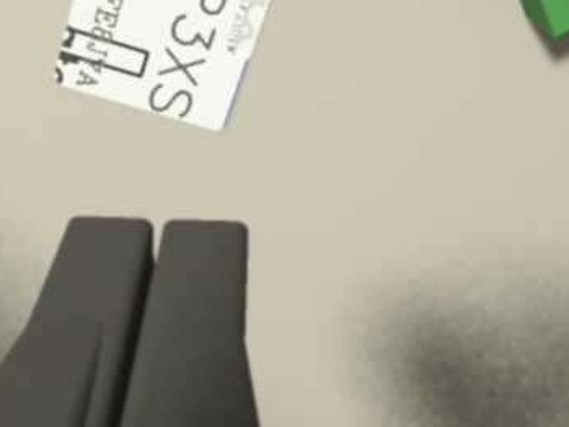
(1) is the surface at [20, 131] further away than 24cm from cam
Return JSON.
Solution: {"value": true}
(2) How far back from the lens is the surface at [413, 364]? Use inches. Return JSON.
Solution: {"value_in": 14.3}
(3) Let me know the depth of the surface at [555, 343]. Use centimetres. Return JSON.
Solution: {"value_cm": 36.6}
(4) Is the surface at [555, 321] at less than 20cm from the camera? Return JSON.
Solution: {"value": false}
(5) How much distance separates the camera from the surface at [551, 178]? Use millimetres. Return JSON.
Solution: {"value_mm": 338}
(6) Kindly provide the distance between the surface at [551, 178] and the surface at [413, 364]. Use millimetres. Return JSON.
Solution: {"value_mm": 81}
